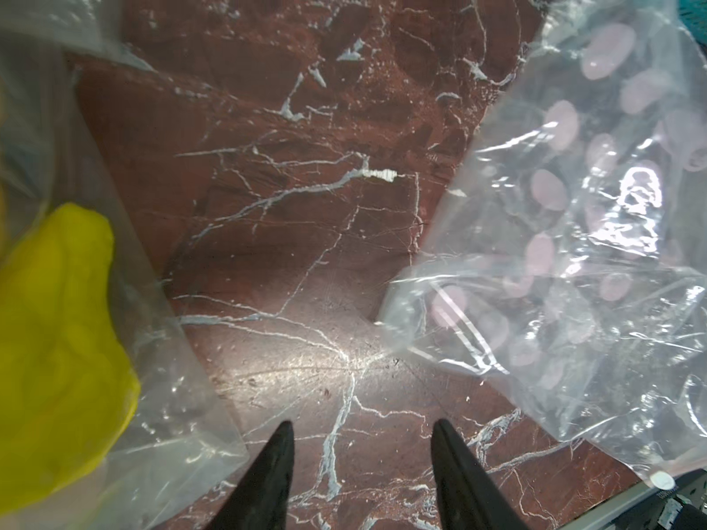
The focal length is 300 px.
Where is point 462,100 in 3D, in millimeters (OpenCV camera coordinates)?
(65, -92, 174)

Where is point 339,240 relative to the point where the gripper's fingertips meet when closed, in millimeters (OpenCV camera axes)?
(-11, -63, 65)

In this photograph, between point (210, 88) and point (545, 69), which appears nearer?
point (210, 88)

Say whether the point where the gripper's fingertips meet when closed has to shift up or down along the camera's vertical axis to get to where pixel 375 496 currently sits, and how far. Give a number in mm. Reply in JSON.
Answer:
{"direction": "down", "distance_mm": 94}

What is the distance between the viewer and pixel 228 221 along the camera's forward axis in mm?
139

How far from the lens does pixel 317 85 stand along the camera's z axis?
0.14m

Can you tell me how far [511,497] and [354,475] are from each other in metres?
0.16

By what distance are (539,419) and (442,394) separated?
11.6cm

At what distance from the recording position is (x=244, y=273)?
146 mm

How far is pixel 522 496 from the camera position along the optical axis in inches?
10.11

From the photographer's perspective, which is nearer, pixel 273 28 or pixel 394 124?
pixel 273 28

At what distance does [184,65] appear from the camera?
0.408ft

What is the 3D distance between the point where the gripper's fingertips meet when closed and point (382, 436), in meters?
0.11

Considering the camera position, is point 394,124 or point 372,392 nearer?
point 394,124

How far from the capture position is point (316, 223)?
154 mm

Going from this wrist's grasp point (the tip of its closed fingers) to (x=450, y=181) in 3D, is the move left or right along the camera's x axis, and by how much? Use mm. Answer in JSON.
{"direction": "right", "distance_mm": 56}

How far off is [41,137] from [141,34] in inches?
2.03

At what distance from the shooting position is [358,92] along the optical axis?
0.15m

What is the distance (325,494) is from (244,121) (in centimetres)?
20.0

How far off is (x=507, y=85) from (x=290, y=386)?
0.705 feet

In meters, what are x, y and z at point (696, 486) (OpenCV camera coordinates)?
(0.458, 0.277, 0.380)

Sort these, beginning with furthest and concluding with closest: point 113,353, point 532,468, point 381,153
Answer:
point 532,468, point 381,153, point 113,353

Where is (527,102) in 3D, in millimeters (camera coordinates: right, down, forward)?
(116, -101, 192)

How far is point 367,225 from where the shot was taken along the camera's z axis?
16.5 centimetres

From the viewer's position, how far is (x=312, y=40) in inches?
5.52

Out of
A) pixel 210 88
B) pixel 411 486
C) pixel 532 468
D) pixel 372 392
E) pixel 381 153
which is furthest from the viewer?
pixel 532 468

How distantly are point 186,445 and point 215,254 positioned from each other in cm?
8.9
